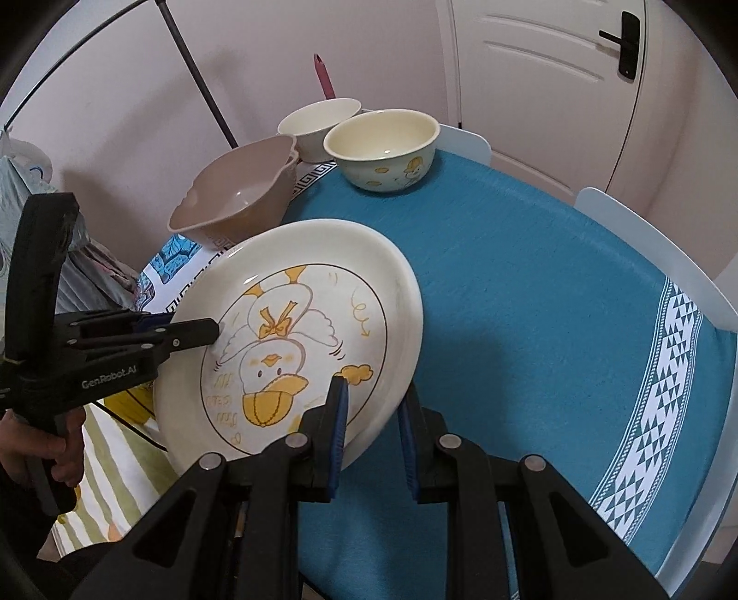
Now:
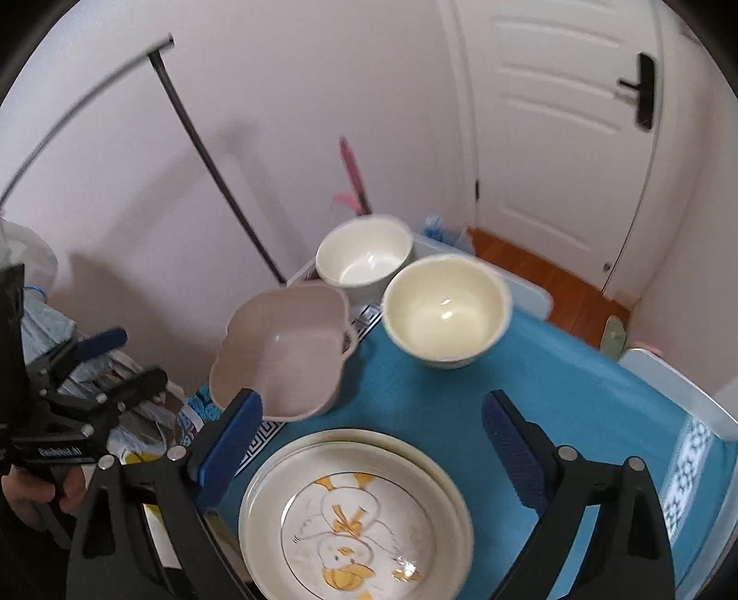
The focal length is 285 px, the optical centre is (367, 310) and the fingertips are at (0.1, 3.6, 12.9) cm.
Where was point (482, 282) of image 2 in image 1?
[420, 124]
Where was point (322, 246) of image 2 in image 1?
[285, 120]
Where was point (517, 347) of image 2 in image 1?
[460, 183]
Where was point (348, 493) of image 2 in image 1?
[278, 291]
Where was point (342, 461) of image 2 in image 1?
[273, 260]
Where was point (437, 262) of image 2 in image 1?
[378, 113]
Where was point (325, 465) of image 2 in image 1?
[255, 271]
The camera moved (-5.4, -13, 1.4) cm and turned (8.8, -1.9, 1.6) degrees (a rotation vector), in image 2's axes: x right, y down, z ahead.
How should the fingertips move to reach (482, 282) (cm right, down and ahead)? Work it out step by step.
In image 1: (420, 124)
Lens distortion: too large to triangulate
Depth by eye: about 26.3 cm
Right of the camera: about 11.3 cm
Down from the camera: about -2.7 cm
From the fingertips = (right, down, depth) - fingertips = (11.3, -2.7, 26.3) - (0.1, 3.6, 12.9) = (11.2, -6.3, 13.4) cm
Between the fingers? no
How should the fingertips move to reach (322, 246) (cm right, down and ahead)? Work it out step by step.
In image 1: (285, 120)
Lens distortion: too large to triangulate
Depth by eye: about 34.7 cm
Right of the camera: about -5.6 cm
Down from the camera: about -7.9 cm
From the fingertips = (right, down, depth) - fingertips = (-5.6, -7.9, 34.7) - (0.1, 3.6, 12.9) = (-5.7, -11.5, 21.8) cm
Between the fingers? no
